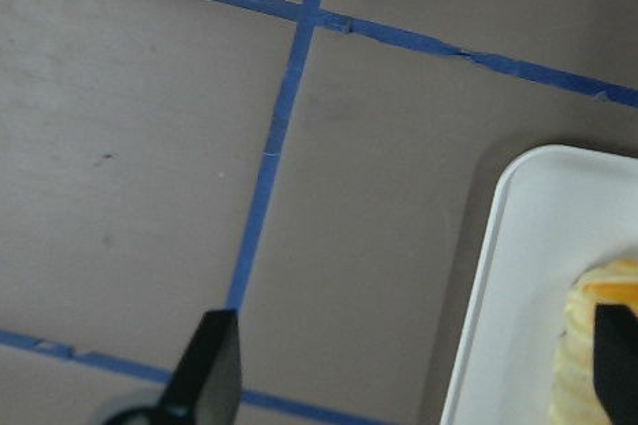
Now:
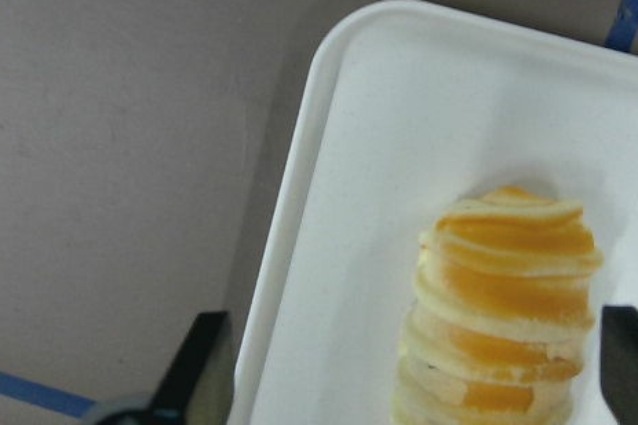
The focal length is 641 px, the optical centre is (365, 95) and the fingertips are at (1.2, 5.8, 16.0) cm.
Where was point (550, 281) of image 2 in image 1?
out of view
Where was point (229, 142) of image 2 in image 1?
[436, 238]
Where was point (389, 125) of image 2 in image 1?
[543, 223]
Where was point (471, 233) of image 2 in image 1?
[607, 293]
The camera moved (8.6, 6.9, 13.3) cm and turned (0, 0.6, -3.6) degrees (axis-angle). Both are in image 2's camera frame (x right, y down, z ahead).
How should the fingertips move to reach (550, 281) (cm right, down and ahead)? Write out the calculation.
Same point in image 1: out of view, so can't triangulate
Depth ≈ 21.9 cm
Right of the camera = (x - centre x) · depth / focal length = (550 - 365) · 21.9 / 641 = 6.3 cm
Down from the camera = (y - centre y) · depth / focal length = (281 - 95) · 21.9 / 641 = 6.4 cm
From the fingertips = (right, down, depth) - fingertips = (6.3, 6.4, 21.9) - (1.2, 5.8, 16.0) = (5.1, 0.6, 5.9) cm
Is that point where the fingertips would close? no
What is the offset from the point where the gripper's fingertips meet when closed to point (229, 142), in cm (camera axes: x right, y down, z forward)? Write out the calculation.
Same point in image 1: (436, 238)
Lens distortion: small
Corrected for the turn = (436, 238) rotated by (0, -0.6, 3.6) degrees = (420, 242)
Shift in x = 420 - 229 = 191 px
Pixels from centre = 420 - 365 = 55 px
Depth = (focal length · move right - pixels from centre · move ahead) / shift = (641 · 8.6 - 55 · 13.3) / 191 = (5512.6 - 731.5) / 191 = 4781.1 / 191 = 25.0 cm
Right of the camera = (x - centre x) · depth / focal length = (229 - 365) · 25.0 / 641 = -5.3 cm
Down from the camera = (y - centre y) · depth / focal length = (142 - 95) · 25.0 / 641 = 1.8 cm
From the fingertips = (right, down, depth) - fingertips = (-5.3, 1.8, 25.0) - (1.2, 5.8, 16.0) = (-6.5, -4.0, 9.0) cm
Is that point where the fingertips would close? no
